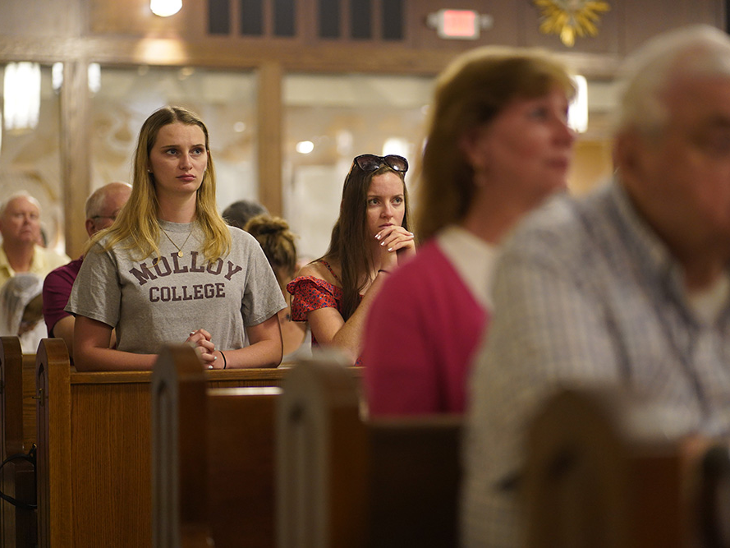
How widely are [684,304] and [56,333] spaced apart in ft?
18.9

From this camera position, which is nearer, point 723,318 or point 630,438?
point 630,438

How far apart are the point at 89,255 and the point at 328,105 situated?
32.1ft

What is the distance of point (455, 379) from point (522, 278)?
63 cm

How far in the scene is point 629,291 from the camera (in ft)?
8.61

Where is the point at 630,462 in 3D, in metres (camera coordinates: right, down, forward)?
(0.24, 0.17, 1.87)

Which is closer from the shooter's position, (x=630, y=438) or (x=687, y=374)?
(x=630, y=438)

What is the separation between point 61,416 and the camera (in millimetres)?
5972

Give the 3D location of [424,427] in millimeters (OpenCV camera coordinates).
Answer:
(80, 208, 2775)

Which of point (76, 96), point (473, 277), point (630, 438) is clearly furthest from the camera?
point (76, 96)

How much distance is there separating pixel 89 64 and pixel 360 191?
28.7 ft

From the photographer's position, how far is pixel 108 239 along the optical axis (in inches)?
260

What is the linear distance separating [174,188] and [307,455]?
4.05 meters

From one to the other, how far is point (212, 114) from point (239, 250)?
9.02 metres

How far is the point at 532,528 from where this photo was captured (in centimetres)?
218

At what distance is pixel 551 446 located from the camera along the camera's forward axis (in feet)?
6.92

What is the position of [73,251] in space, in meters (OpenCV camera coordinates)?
(-2.15, -0.16, 15.13)

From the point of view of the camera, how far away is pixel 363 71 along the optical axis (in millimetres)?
16141

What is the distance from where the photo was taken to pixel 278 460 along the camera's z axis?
9.72 feet

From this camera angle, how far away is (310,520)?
2.73 metres

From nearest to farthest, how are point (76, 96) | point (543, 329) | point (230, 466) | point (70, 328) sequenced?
point (543, 329), point (230, 466), point (70, 328), point (76, 96)

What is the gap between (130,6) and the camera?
1529 cm

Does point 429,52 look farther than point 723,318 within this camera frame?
Yes
